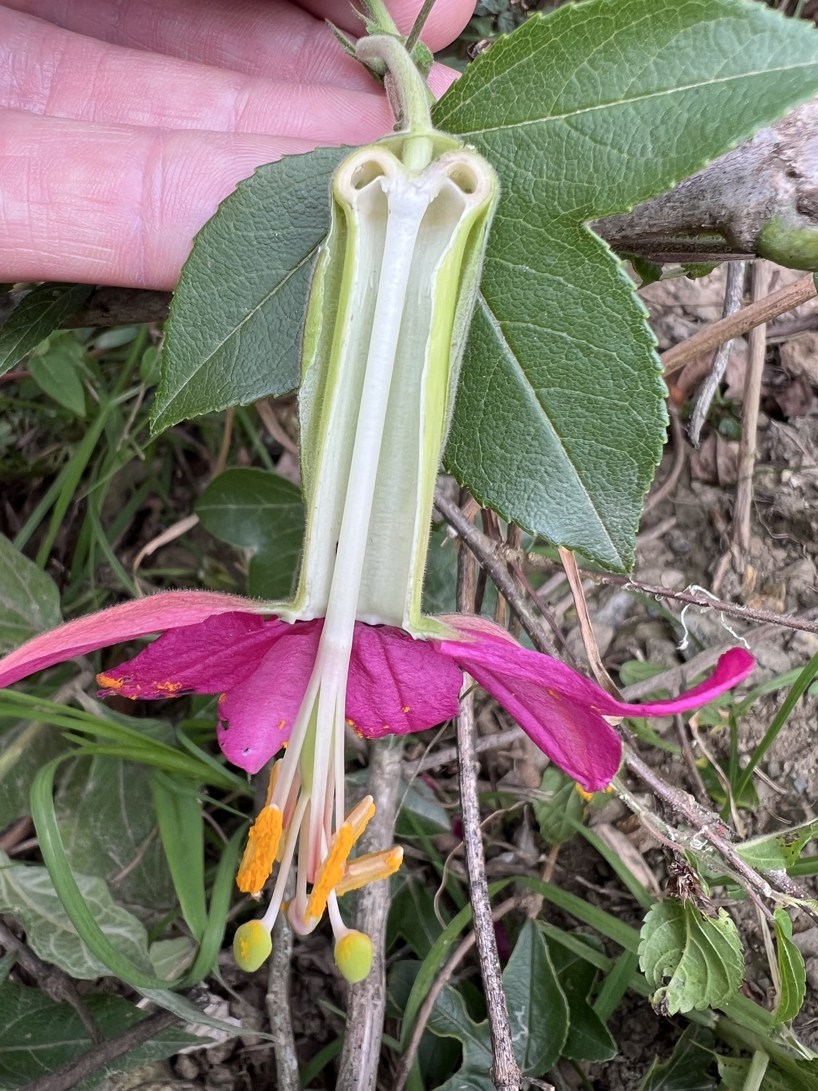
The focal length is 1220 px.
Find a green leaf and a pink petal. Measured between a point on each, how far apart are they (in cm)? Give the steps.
Green leaf: pixel (246, 291), depth ≈ 16.6 cm
Pink petal: pixel (569, 697), depth ≈ 13.9 cm
Difference in the image plane ≈ 6.6 cm
Depth difference = 16.6 - 13.9 = 2.7 cm
Total distance = √(difference in the image plane² + depth difference²) = √(6.6² + 2.7²) = 7.1 cm
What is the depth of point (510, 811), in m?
0.24
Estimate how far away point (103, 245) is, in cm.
18.6
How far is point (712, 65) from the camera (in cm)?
14.1
